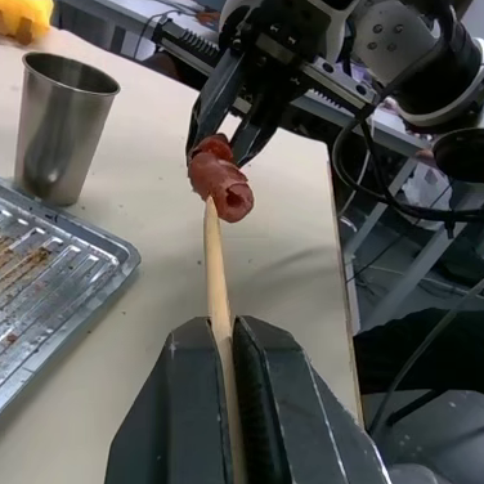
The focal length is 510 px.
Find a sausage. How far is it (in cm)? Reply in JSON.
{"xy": [214, 171], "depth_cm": 18.5}
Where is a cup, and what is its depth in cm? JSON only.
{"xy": [67, 94], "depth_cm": 30.6}
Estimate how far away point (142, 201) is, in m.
0.406
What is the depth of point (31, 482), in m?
0.197
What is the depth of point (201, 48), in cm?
26.5
